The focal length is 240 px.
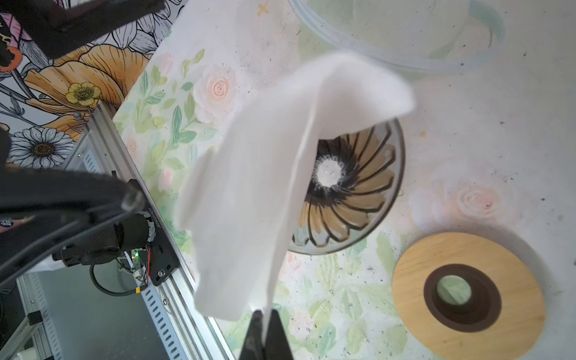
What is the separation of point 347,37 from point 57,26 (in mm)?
315

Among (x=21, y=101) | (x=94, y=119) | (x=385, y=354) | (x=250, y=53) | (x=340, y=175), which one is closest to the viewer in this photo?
(x=340, y=175)

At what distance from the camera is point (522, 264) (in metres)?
0.239

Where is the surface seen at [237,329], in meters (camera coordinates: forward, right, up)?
(0.365, -0.081, -0.222)

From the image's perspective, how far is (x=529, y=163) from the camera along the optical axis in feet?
0.868

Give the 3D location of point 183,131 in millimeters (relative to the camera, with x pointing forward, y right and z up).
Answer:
(425, -194, 83)

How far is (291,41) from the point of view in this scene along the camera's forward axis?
0.363 m

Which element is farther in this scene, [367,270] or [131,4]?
[367,270]

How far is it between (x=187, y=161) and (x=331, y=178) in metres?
0.303

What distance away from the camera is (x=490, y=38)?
283 millimetres

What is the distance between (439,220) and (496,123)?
0.362 feet

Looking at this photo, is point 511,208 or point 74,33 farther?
point 511,208

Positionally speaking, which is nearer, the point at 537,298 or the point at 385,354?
the point at 537,298

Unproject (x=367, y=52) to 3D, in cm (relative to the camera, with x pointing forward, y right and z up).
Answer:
(32.5, 10.0, 15.4)

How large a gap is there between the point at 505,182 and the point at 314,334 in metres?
0.274

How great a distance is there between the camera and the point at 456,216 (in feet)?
0.920

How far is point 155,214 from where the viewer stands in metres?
0.436

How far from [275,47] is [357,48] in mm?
121

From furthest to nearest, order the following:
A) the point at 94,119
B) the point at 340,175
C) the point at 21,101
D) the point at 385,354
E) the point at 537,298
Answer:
1. the point at 94,119
2. the point at 21,101
3. the point at 385,354
4. the point at 537,298
5. the point at 340,175

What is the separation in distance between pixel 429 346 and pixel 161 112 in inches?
20.55

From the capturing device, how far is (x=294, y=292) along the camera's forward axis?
33.6cm

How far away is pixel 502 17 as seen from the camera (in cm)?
28.1

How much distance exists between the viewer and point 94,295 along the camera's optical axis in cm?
48.9
